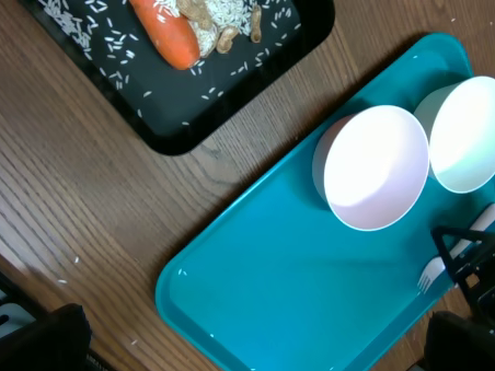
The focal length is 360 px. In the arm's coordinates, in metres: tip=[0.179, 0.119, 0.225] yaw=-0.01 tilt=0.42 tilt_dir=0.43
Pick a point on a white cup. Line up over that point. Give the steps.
White cup: pixel (370, 158)
Where the gripper would land: (155, 165)
Offset right in the image ≈ 0.213 m
Offset up in the image ≈ -0.003 m
Image right, in the arm's axes = (cos(yaw), sin(yaw)) = (cos(-0.01), sin(-0.01)) = (1.000, -0.010)
Image up, in the arm's axes = (-sin(yaw), cos(yaw)) = (0.010, 1.000)
Move = offset right × image right + offset up × image up = 0.213 × (1.000, -0.010) + (-0.003) × (0.010, 1.000) = (0.213, -0.005) m
Target = tip + move = (0.179, 0.119) + (0.213, -0.005) = (0.392, 0.114) m
Length of the move = √(0.213² + (-0.005)²) = 0.213 m
Lined up before moving (within 0.02 m)? 0.213 ≥ 0.02, so no
